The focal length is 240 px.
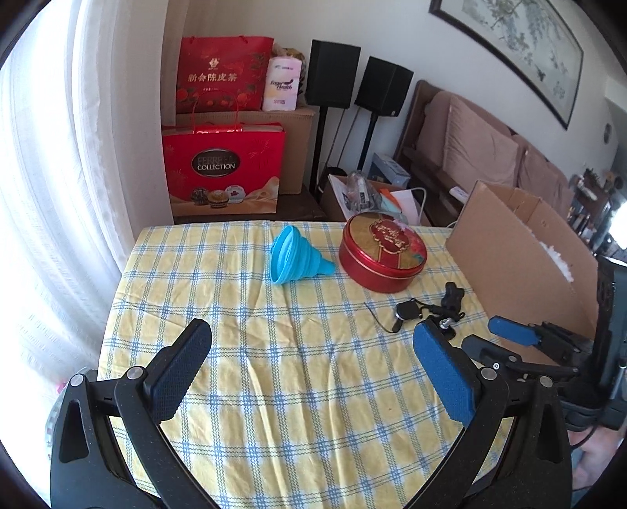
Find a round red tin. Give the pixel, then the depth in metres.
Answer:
(382, 257), 0.266 metres

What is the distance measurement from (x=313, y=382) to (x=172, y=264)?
213 mm

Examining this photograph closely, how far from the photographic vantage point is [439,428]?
0.551 feet

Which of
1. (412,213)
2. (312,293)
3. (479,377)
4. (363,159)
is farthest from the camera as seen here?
(363,159)

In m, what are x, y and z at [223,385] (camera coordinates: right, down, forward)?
(-0.077, 0.116, 0.180)

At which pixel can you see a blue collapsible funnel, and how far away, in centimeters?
[296, 255], 24.7 centimeters

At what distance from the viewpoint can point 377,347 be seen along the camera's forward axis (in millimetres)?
234

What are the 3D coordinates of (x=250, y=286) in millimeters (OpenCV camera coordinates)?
(-68, 38, 264)

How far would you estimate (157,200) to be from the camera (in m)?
0.42

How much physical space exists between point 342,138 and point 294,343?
3.170 feet

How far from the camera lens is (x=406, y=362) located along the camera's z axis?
0.22m

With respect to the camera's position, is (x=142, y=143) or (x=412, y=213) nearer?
(x=142, y=143)

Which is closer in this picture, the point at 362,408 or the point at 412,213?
the point at 362,408

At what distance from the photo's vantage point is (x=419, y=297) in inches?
11.60

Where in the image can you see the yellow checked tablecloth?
[274, 372]

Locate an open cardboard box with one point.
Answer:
(521, 251)

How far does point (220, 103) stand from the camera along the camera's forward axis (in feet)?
1.58

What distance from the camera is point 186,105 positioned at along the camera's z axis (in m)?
0.45

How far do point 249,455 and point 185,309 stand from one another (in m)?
0.16

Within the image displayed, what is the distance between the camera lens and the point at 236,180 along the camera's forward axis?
561 millimetres

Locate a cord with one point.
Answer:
(406, 311)

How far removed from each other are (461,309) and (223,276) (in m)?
0.32
